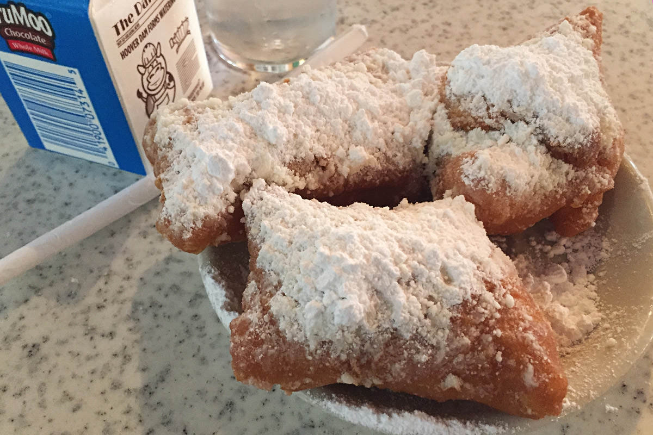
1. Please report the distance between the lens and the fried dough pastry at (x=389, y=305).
approximately 23.3cm
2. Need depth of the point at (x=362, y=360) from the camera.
approximately 23.3cm
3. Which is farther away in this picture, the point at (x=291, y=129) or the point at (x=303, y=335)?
the point at (x=291, y=129)
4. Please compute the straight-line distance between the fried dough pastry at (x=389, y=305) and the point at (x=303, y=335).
approximately 2.7cm
